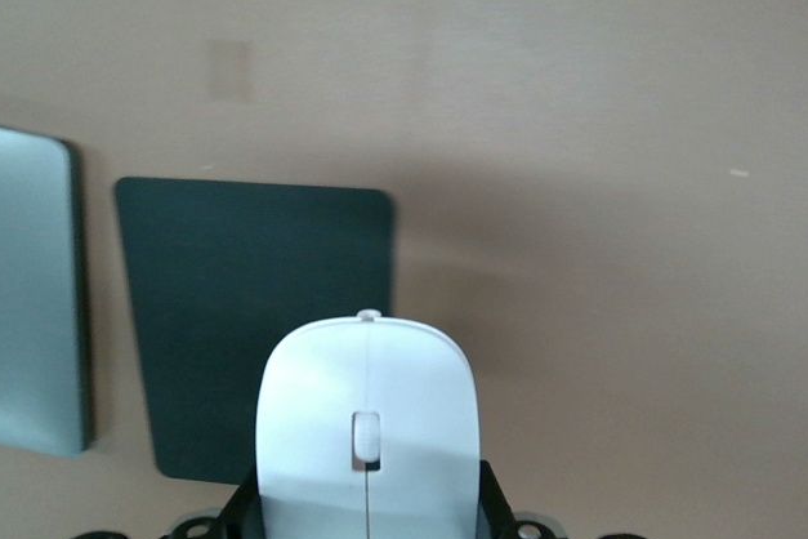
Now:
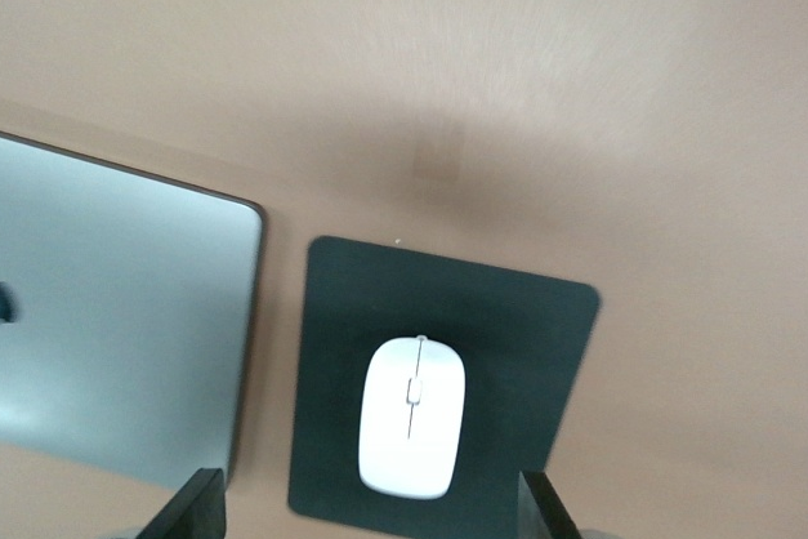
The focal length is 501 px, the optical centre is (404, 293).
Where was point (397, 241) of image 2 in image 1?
[206, 168]
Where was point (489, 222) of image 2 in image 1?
[291, 142]
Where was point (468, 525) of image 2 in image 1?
hidden
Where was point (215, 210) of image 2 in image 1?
[24, 151]
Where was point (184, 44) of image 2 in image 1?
out of view
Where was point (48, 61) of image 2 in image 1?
out of view
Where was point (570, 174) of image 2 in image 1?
[360, 84]
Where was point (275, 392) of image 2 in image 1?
[120, 343]
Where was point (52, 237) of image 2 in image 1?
out of view
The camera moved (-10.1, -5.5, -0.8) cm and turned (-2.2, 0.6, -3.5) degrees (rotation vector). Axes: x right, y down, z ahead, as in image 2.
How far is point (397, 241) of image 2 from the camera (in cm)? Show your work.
In image 1: (206, 168)
Lens distortion: small
With the camera's turn undone = (206, 168) rotated by (2.2, -0.6, 3.5) degrees = (206, 135)
Parallax in x = 206 - 397 = -191 px
Pixels from centre = 206 - 404 = -198 px
Depth = (focal length * move right - pixels from centre * move ahead) / parallax = (501 * (-10.1) - (-198) * (-0.8)) / (-191) = (-5060.1 - 158.4) / (-191) = -5218.5 / (-191) = 27.3 cm
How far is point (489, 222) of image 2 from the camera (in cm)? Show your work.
In image 1: (291, 142)
Lens distortion: small
With the camera's turn undone = (291, 142) rotated by (2.2, -0.6, 3.5) degrees = (294, 113)
Parallax in x = 294 - 489 = -195 px
Pixels from centre = 294 - 404 = -110 px
Depth = (focal length * move right - pixels from centre * move ahead) / parallax = (501 * (-10.1) - (-110) * (-0.8)) / (-195) = (-5060.1 - 88) / (-195) = -5148.1 / (-195) = 26.4 cm
